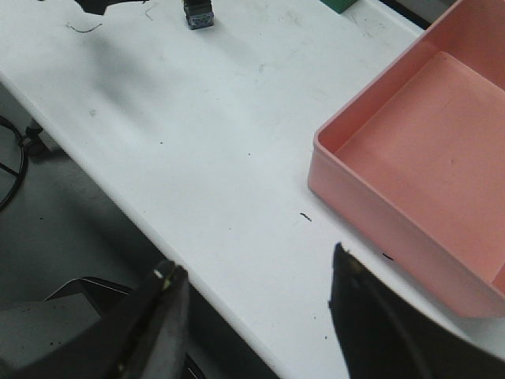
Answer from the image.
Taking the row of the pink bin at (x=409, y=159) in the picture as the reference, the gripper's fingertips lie below it.
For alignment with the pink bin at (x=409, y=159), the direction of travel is right.
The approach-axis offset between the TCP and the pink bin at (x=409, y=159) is 35.4 centimeters.
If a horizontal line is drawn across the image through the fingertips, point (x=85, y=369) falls below it.
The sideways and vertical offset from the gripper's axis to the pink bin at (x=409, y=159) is 18.7 centimeters right and 7.2 centimeters down.
